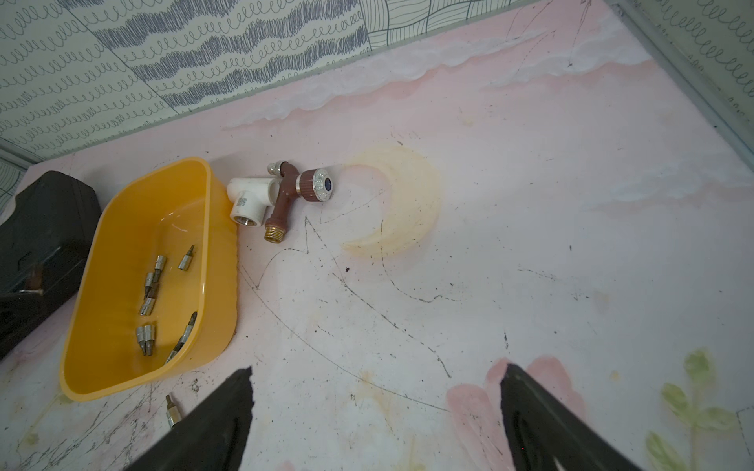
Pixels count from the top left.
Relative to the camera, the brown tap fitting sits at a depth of 12 in.
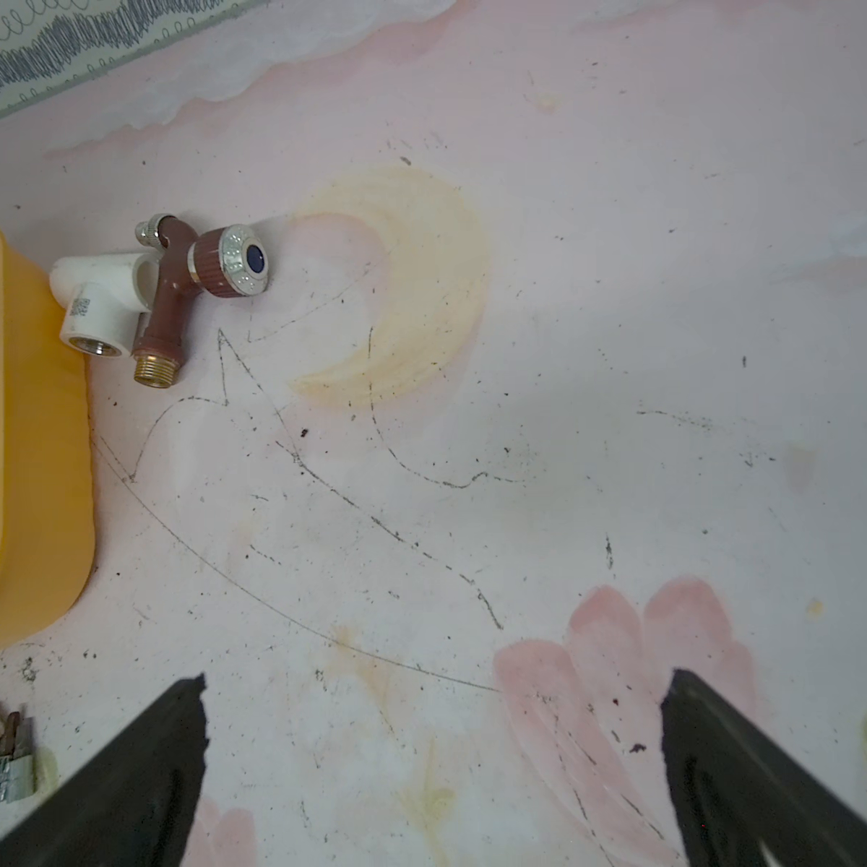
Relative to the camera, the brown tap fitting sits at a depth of 11 in.
